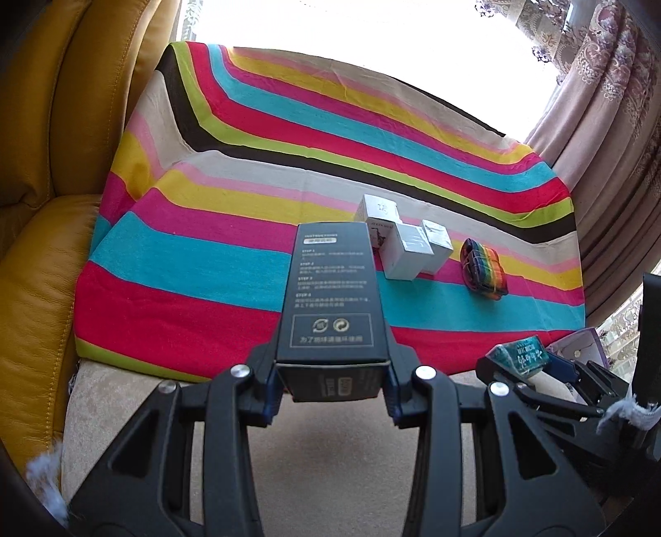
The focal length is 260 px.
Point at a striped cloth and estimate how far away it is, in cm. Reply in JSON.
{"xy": [239, 146], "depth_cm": 35.8}
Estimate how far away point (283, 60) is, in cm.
43.0
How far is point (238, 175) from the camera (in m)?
0.305
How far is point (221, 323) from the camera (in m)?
0.177
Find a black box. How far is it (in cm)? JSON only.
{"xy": [331, 355], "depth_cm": 7.8}
